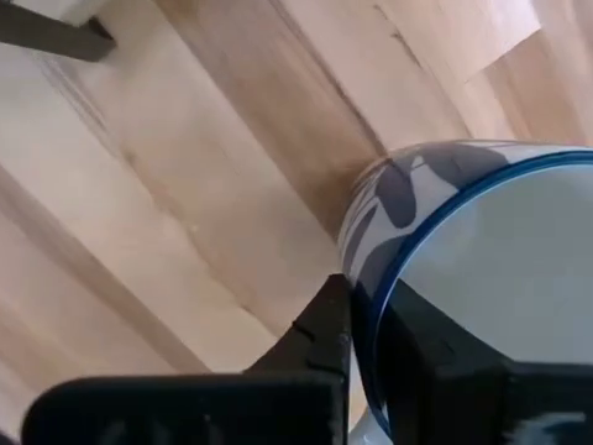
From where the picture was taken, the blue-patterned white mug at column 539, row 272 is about 11.1 cm away.
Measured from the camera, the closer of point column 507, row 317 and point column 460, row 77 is point column 507, row 317.
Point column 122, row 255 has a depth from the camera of 18.2 cm.
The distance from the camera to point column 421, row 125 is 17.8 cm.
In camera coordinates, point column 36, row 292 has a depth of 18.3 cm.
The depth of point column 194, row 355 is 20.0 cm.
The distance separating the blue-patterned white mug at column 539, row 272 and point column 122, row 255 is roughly 16.3 cm.
